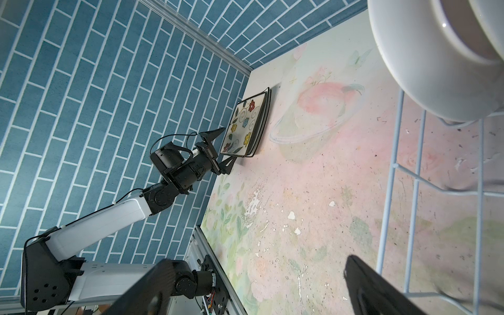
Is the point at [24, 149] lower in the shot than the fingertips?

no

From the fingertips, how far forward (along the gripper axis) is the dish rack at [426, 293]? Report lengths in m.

0.06 meters

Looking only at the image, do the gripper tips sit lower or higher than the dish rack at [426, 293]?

higher

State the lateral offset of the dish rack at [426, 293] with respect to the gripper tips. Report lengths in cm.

20 centimeters right

